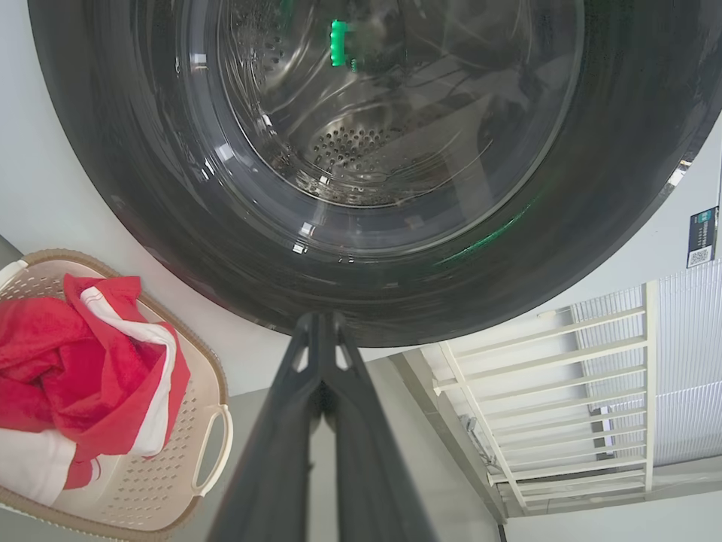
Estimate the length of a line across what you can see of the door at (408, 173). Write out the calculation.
Physical size ≈ 44.6 cm
Endpoints: (87, 173), (671, 173)
Size in the image = 671 - 87 = 584 px
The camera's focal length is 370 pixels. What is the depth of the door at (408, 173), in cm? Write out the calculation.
Depth = focal length · physical size / size in the image = 370 · 44.6 / 584 = 28.3 cm
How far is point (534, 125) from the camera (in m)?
0.275
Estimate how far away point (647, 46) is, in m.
0.220
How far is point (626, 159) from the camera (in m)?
0.254
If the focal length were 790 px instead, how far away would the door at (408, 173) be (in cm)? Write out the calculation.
Depth = focal length · physical size / size in the image = 790 · 44.6 / 584 = 60.3 cm
